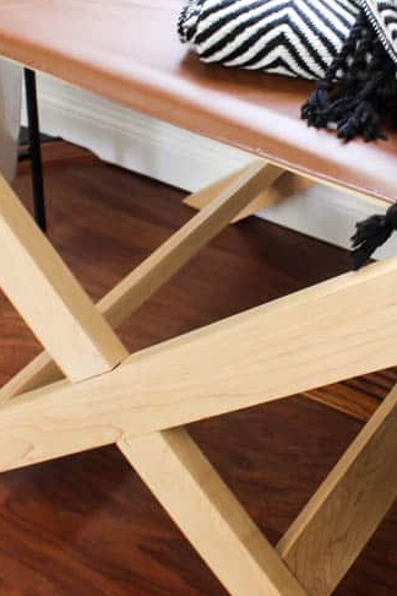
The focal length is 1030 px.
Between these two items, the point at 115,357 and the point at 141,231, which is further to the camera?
the point at 141,231

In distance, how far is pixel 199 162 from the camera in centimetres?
156

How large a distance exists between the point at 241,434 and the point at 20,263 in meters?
0.46

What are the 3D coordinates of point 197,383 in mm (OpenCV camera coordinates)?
(0, 66, 813)

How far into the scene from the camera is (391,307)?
646 millimetres

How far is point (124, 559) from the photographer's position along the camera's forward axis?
3.60 feet

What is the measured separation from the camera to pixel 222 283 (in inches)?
56.3

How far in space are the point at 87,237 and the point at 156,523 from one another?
504 millimetres

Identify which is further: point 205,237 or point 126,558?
point 205,237

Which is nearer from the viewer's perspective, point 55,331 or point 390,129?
point 390,129

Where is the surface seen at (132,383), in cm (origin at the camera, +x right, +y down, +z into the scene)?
(-5, 7, 87)

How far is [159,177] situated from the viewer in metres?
1.62

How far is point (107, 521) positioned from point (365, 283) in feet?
1.91

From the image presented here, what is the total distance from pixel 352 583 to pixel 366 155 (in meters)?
0.54

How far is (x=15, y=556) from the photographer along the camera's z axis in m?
1.10

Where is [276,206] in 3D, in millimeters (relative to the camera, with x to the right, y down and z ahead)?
(117, -137, 1533)

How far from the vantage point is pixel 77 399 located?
95 centimetres

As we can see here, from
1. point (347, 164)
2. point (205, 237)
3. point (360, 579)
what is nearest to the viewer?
point (347, 164)

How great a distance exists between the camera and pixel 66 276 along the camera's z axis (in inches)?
34.1

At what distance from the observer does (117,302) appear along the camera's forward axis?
3.93 ft

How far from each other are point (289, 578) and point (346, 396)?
0.40 meters

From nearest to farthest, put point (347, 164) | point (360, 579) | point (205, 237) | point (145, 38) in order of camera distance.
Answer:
point (347, 164) < point (145, 38) < point (360, 579) < point (205, 237)

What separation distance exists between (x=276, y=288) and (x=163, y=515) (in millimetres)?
407
